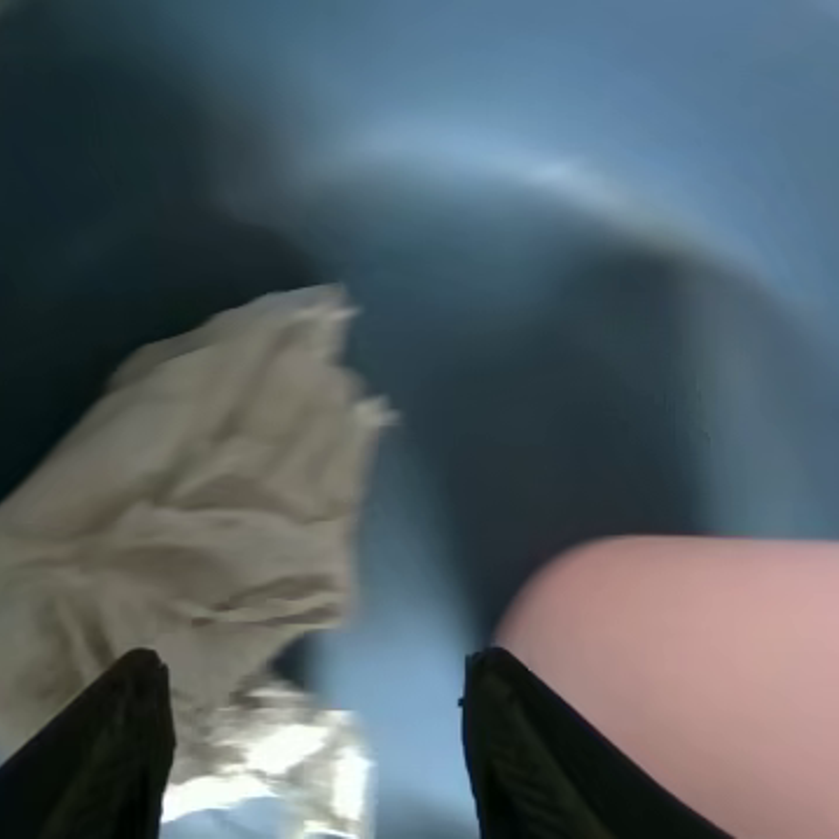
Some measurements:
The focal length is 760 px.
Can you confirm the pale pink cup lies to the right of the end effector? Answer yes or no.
yes
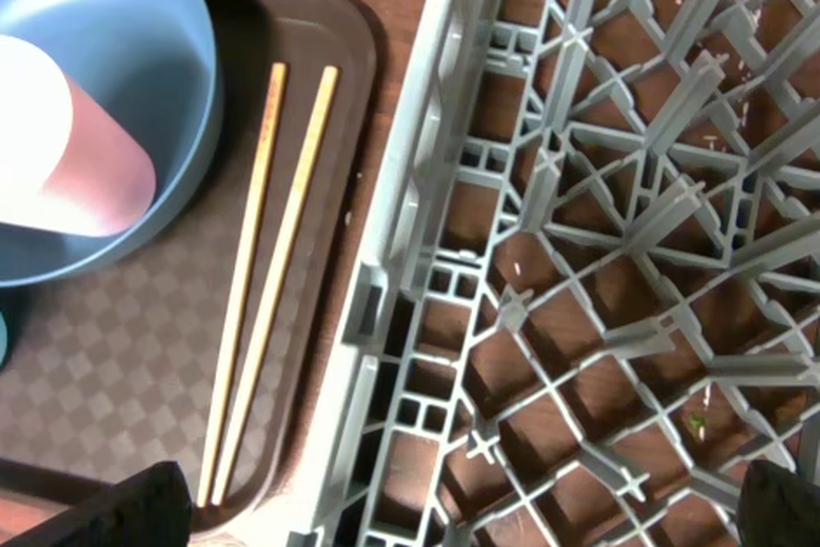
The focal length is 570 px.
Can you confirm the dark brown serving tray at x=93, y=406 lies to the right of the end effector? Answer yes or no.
no
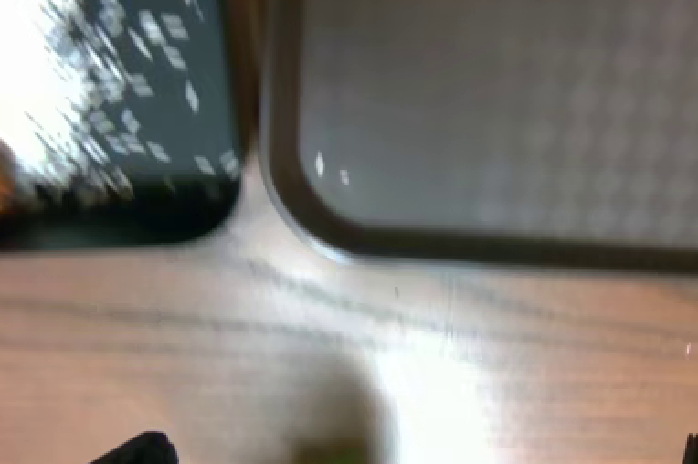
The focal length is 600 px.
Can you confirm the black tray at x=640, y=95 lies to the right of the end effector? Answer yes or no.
yes
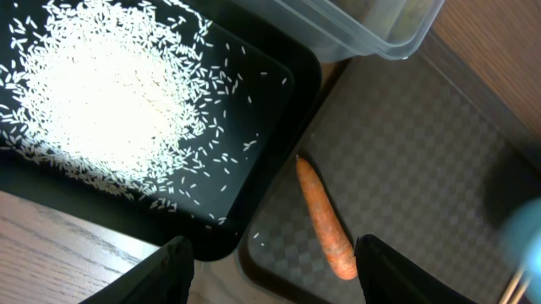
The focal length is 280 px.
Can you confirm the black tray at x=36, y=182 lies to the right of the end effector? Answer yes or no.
no
